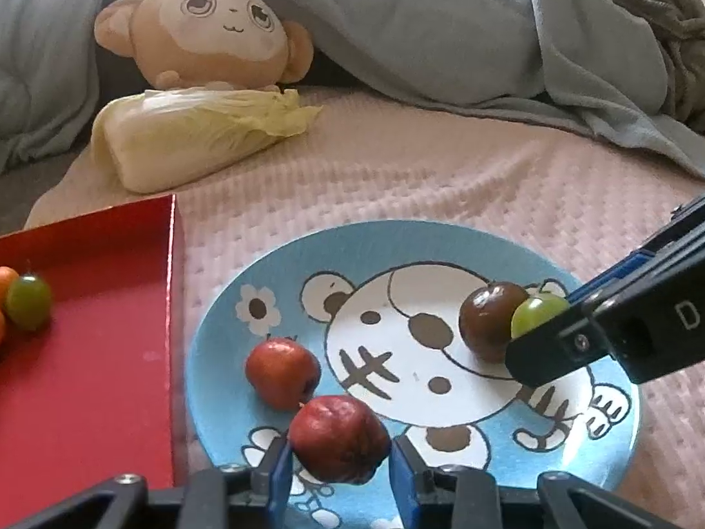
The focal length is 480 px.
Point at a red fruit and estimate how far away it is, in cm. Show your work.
Pixel: (338, 439)
Opposite edges: (299, 411), (377, 467)
Size in pixels = sqrt((377 - 299)^2 + (467 - 411)^2) = 96 px
True size ≈ 3.0 cm
Distance from the camera = focal length * true size / size in pixels = 480 * 3.0 / 96 = 15.0 cm
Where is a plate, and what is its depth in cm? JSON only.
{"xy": [370, 296], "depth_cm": 26.6}
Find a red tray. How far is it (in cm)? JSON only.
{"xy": [77, 404], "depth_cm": 20.8}
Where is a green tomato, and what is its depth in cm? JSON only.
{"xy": [535, 308], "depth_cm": 15.9}
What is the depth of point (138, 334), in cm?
24.2
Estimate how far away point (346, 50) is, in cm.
47.5
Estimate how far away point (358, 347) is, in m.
0.240
